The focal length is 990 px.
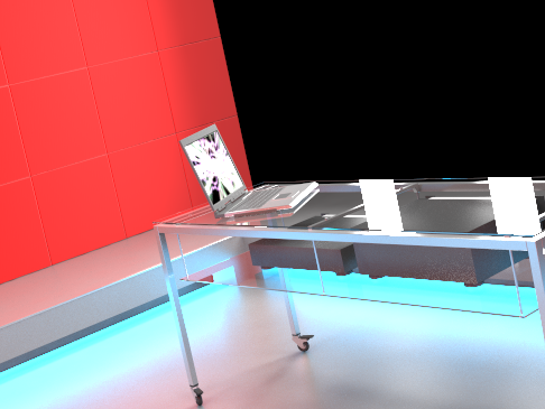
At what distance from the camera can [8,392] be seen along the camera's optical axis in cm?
418

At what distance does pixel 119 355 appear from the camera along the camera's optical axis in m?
4.39

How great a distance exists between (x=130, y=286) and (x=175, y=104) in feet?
4.98

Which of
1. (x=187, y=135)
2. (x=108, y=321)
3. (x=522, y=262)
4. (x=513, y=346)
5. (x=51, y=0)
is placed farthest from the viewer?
(x=187, y=135)

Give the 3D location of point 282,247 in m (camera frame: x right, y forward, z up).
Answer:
(0.03, 3.28, -0.14)

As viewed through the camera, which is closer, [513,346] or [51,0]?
[513,346]

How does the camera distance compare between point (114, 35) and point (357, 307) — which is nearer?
point (357, 307)

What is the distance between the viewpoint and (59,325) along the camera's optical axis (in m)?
4.47

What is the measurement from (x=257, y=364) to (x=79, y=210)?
6.25 ft

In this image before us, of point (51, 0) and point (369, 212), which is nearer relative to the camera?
point (369, 212)

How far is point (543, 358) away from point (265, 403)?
95 centimetres

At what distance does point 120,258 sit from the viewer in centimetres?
516

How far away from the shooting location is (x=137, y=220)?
5.70 meters

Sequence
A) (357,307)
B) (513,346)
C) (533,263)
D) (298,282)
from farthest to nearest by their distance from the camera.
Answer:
(357,307)
(513,346)
(298,282)
(533,263)

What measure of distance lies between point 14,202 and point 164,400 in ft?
6.14

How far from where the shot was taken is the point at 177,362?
415 cm

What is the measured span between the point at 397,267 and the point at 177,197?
3.10 m

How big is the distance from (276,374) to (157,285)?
121cm

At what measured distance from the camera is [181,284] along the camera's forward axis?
16.1 feet

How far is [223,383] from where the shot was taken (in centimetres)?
380

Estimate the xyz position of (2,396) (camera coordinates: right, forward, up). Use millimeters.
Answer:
(-1134, 4156, -806)

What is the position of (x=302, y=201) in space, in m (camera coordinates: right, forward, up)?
(0.10, 3.34, 0.01)

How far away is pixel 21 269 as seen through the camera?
521 cm
